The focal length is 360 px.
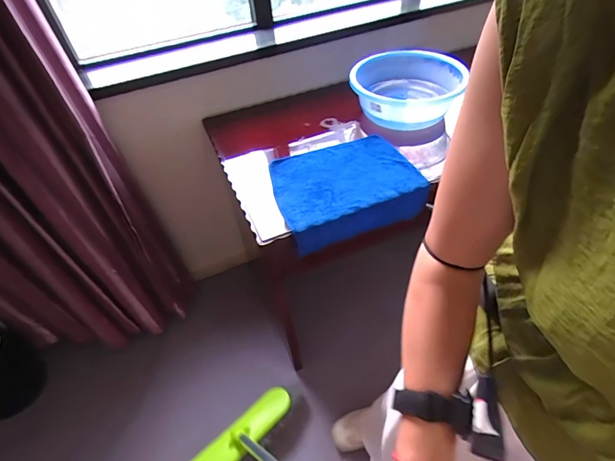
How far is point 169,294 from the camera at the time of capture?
1394mm

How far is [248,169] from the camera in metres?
1.56

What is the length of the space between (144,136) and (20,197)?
0.41 m

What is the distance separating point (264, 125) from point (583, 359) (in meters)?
1.09

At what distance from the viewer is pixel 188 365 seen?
1520 mm

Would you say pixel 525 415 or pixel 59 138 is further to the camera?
pixel 59 138

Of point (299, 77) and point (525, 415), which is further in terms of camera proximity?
point (299, 77)

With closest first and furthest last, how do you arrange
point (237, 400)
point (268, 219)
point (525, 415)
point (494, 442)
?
point (494, 442) < point (525, 415) < point (237, 400) < point (268, 219)

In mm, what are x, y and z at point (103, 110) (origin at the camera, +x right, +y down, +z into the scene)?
(-589, -346, 1036)

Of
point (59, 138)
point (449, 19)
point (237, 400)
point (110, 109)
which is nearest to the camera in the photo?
point (59, 138)

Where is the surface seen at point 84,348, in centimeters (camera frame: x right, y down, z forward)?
(-84.2, 44.7, 135.6)

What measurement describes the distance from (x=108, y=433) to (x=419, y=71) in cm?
170.8

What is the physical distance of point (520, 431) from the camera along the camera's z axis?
1.295 feet

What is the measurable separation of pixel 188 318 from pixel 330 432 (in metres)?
0.72

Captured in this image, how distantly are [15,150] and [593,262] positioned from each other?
43.34 inches

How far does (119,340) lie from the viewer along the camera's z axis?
1.38 meters

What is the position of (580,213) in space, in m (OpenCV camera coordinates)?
(0.159, -0.010, 0.210)

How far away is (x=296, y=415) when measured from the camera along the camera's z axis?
1.17 meters

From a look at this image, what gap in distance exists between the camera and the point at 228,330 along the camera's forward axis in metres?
1.58

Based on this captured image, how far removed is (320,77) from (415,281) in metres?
1.06

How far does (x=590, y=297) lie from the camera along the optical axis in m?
0.21

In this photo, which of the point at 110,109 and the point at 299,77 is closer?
the point at 110,109

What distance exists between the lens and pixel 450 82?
1.11 m
